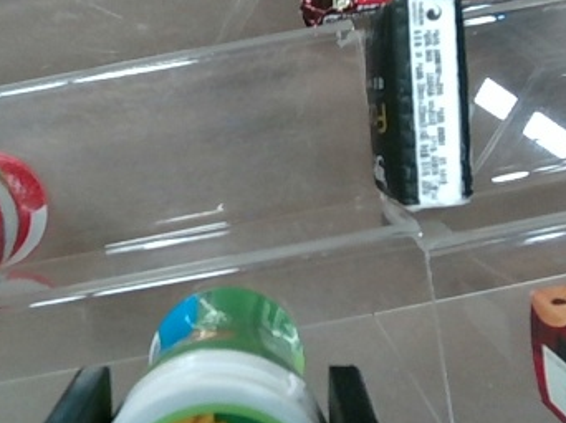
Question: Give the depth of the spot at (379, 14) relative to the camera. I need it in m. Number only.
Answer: 0.229

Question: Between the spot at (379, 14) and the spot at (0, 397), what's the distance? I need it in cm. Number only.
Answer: 20.3

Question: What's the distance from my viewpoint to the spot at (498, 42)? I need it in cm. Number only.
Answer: 34.3

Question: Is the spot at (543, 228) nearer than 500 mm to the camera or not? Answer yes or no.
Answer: Yes.

